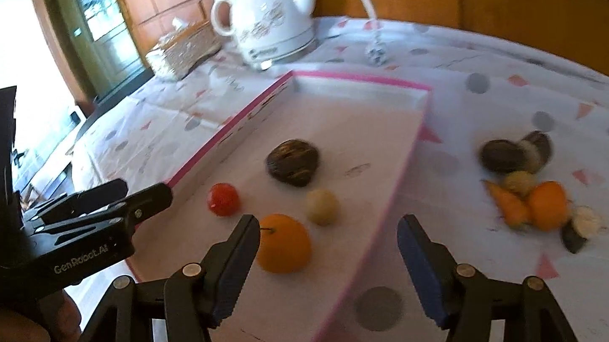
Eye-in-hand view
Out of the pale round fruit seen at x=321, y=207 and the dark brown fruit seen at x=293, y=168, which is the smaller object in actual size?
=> The pale round fruit
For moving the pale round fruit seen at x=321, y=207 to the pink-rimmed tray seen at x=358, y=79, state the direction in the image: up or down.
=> Up
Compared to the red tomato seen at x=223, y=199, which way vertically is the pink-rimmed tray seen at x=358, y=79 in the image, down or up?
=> Up
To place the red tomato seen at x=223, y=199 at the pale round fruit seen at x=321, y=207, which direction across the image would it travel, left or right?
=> Right
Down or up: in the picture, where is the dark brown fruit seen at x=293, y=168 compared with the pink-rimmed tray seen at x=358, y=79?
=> Down
